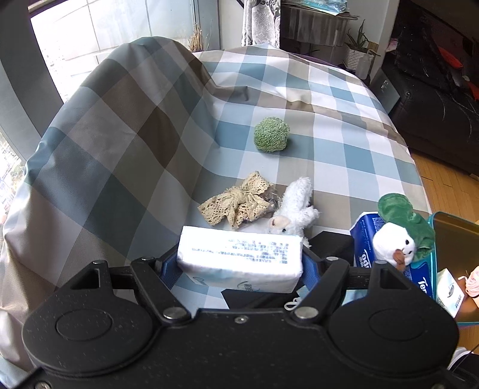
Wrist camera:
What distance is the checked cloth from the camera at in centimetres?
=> ~25.0 cm
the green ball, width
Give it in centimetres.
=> ~5.4 cm
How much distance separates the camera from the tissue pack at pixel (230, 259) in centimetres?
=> ~11.3 cm
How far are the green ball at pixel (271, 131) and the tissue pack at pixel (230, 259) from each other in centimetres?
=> ~27.3 cm
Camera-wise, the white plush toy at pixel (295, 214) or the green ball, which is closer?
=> the white plush toy
